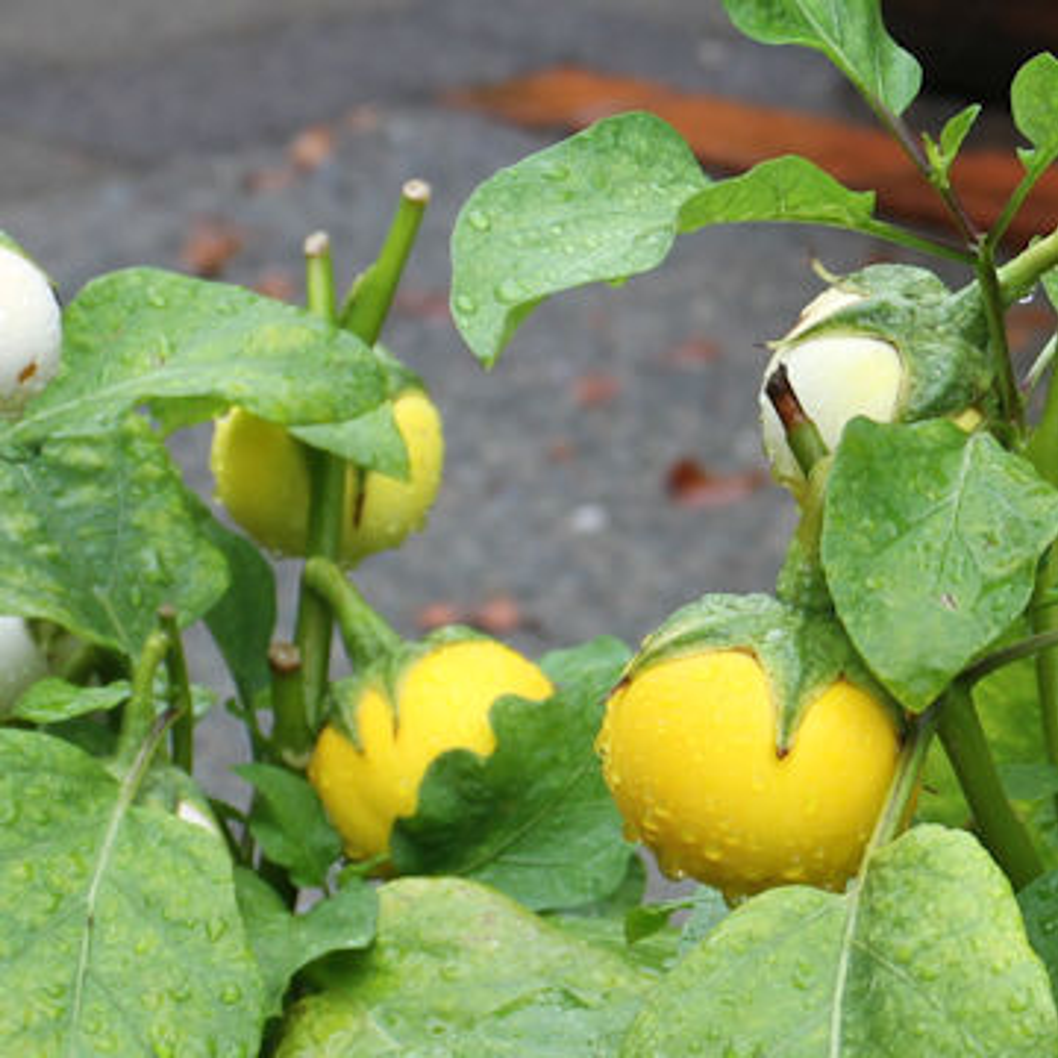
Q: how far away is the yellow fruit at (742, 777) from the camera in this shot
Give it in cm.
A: around 68.4 centimetres
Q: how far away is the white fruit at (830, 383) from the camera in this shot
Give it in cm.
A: around 73.1 centimetres
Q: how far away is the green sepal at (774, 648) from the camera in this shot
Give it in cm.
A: around 69.5 centimetres
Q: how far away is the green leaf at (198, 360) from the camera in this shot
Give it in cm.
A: around 83.8 centimetres
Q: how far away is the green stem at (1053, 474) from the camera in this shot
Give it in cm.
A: around 73.7 centimetres
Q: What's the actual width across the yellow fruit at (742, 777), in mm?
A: around 55 millimetres
